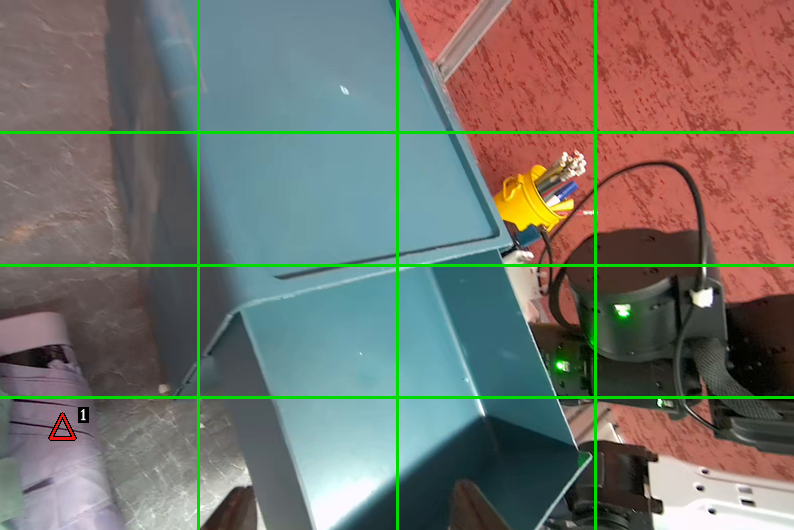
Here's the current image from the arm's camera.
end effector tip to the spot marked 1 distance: 23.4 centimetres
